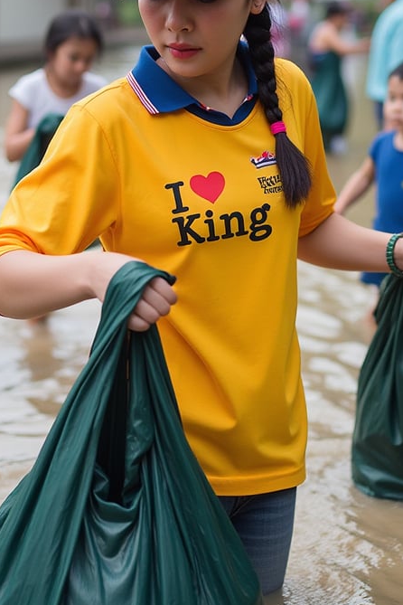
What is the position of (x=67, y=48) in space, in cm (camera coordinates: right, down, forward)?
(-61, -115, 576)

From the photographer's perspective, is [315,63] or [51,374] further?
[315,63]

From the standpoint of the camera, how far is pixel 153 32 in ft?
8.02

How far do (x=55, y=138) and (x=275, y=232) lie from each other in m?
0.50

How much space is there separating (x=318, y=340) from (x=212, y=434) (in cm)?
327

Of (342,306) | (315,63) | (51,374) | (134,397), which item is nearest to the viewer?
(134,397)

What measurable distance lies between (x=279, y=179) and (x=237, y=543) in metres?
0.74

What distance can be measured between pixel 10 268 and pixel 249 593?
0.75 m

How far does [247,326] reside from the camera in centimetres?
260

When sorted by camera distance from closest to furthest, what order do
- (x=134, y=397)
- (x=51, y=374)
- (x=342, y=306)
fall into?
(x=134, y=397)
(x=51, y=374)
(x=342, y=306)

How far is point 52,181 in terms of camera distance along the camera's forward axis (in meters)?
2.44

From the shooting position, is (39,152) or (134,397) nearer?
(134,397)

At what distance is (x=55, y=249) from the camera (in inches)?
95.3

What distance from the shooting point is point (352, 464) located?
13.3 feet

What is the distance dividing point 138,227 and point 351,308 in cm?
404

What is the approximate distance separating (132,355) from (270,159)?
1.85 ft

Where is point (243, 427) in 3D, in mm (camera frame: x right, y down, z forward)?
(85, 252, 2603)

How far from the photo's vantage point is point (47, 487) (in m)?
2.36

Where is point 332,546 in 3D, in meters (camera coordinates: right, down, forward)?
(0.37, 0.69, 3.64)

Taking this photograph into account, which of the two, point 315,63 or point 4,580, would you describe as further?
point 315,63

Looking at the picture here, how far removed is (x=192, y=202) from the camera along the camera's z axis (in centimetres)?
253

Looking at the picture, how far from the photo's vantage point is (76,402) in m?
2.36

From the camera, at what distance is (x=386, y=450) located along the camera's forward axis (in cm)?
388
